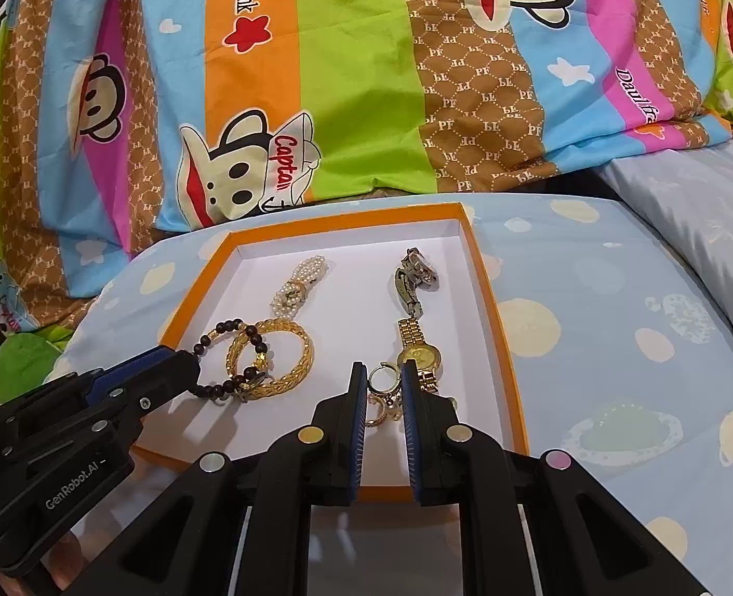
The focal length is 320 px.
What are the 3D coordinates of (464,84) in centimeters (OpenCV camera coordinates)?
(11.4, -25.8, 31.3)

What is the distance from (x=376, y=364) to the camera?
0.180m

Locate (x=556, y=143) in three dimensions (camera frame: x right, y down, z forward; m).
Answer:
(0.208, -0.172, 0.280)

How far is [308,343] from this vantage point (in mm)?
193

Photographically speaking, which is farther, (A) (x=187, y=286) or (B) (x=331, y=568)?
(A) (x=187, y=286)

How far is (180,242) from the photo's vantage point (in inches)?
14.23

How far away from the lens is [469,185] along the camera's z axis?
1.063ft

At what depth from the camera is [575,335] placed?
0.528 ft

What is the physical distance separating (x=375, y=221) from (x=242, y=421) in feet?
0.588

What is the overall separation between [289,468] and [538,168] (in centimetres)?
35.6

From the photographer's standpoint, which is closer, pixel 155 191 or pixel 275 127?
pixel 275 127

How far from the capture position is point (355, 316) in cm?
21.1

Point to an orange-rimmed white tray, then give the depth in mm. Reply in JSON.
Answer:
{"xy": [488, 299], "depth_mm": 167}

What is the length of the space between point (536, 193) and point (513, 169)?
0.126 ft

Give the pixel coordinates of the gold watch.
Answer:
[420, 354]

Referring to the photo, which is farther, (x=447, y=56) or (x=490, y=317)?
(x=447, y=56)

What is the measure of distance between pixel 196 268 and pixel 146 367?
0.207 metres

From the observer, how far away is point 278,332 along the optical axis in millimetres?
212

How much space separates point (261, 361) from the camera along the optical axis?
7.27 inches
